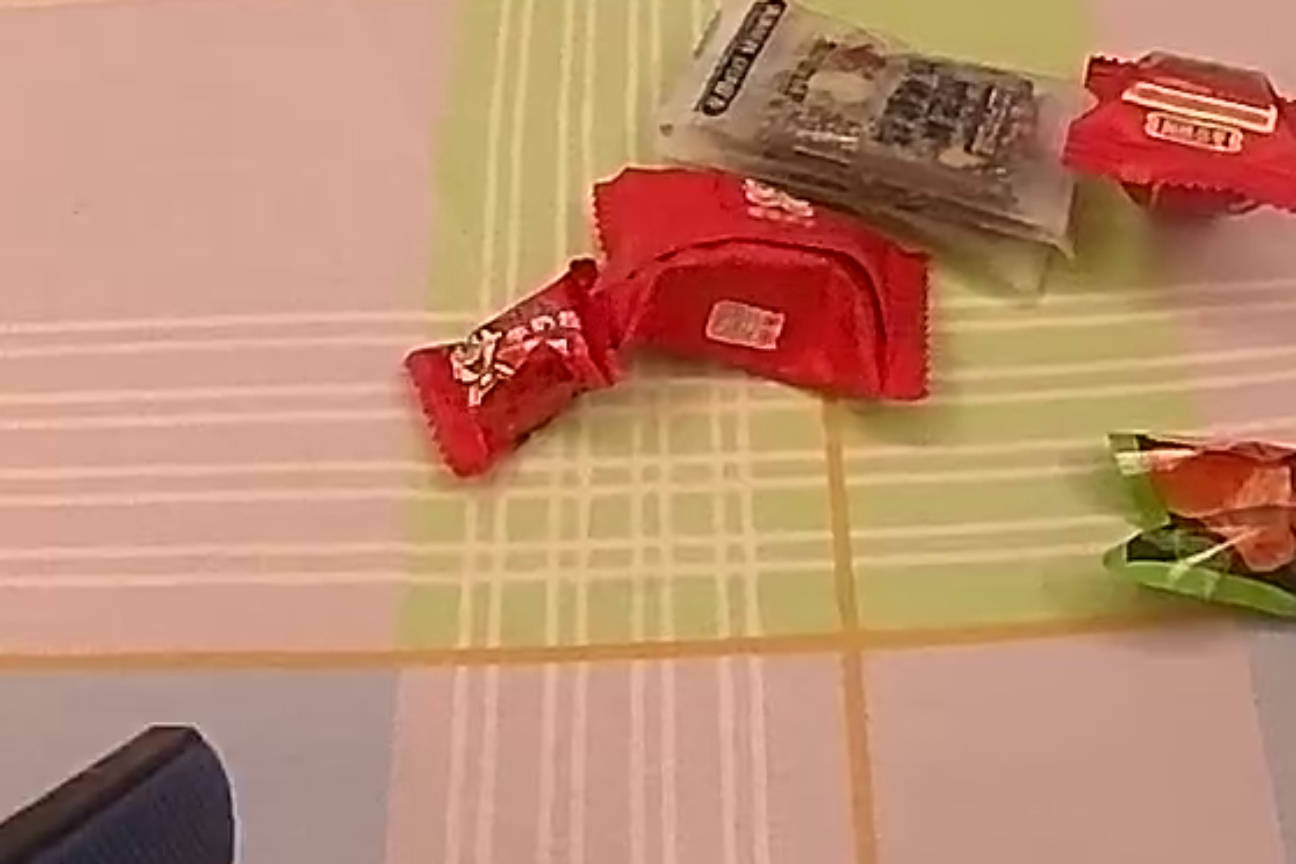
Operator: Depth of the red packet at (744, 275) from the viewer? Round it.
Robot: I'd estimate 32 centimetres.
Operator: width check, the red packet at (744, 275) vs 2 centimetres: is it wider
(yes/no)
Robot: yes
